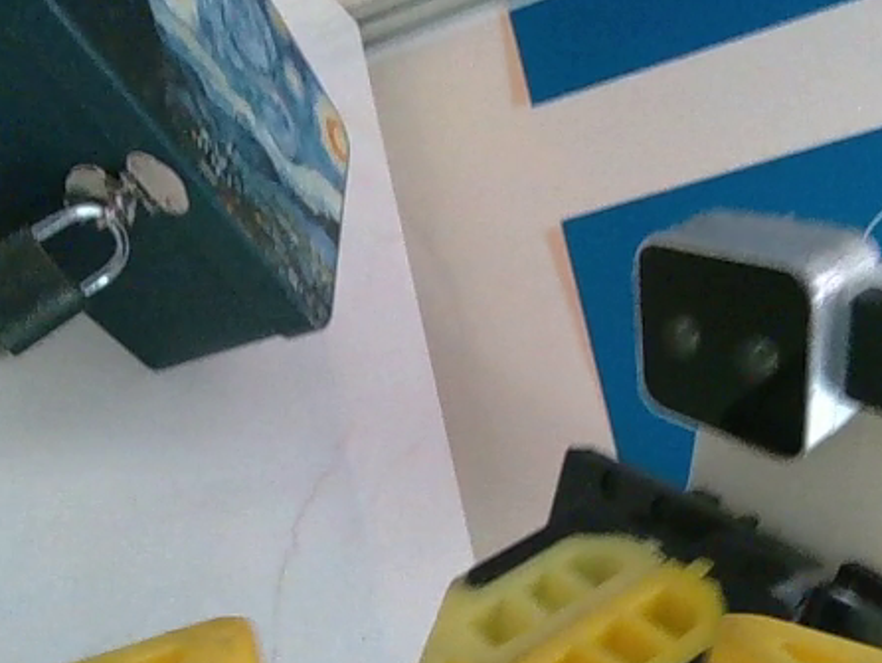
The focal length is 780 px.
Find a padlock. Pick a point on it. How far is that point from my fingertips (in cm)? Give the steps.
Where the fingertips would meet: at (484, 652), depth: about 9.3 cm
Padlock: at (8, 287), depth: about 22.5 cm
Ahead = object depth - fingertip depth = 22.5 - 9.3 = 13.2 cm
Right of the fingertips: about -13.7 cm
Down from the fingertips: about -5.7 cm
Total distance = sqrt(ahead^2 + right^2 + down^2) = sqrt(13.2^2 + (-13.7)^2 + (-5.7)^2) = 19.9 cm
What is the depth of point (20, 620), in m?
0.223
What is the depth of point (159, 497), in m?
0.294
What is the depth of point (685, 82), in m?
0.676
